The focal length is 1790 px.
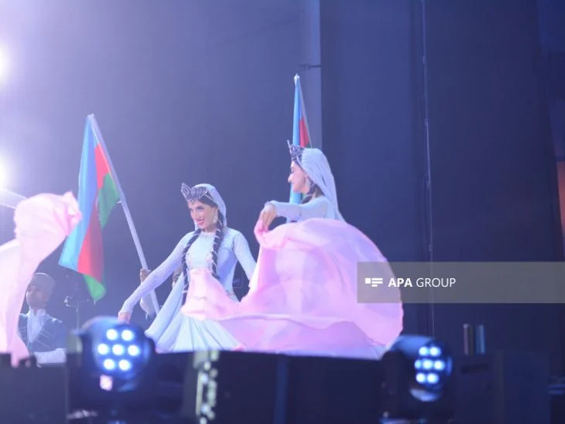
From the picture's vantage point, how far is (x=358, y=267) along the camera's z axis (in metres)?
10.9

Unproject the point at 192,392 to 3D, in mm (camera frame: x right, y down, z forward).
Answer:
(-304, 608, 6061)

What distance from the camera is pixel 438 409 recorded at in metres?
6.78

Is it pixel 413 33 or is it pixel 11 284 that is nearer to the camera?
pixel 11 284

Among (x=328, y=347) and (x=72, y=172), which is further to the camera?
(x=72, y=172)

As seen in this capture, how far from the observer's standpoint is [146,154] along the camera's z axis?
41.7 feet

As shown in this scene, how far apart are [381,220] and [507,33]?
1.85 meters

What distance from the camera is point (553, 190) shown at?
1394 centimetres

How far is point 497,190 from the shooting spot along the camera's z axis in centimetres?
1398

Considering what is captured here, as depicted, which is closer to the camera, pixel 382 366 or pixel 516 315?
pixel 382 366

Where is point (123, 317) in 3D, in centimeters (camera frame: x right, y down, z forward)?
(-107, 71, 1205)

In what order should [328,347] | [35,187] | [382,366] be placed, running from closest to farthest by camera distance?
[382,366] → [328,347] → [35,187]

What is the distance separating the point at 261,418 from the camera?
6.00 meters

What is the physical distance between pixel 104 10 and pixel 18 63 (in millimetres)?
743

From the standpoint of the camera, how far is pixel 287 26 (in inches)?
539

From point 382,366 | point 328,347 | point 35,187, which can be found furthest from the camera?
point 35,187

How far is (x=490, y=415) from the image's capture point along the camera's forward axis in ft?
24.3

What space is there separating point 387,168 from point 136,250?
91.7 inches

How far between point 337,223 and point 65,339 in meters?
2.36

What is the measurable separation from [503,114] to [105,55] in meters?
3.30

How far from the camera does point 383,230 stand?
45.3ft

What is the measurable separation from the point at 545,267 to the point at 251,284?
3.58 metres

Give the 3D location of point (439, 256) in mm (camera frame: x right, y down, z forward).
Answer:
(1202, 339, 13711)
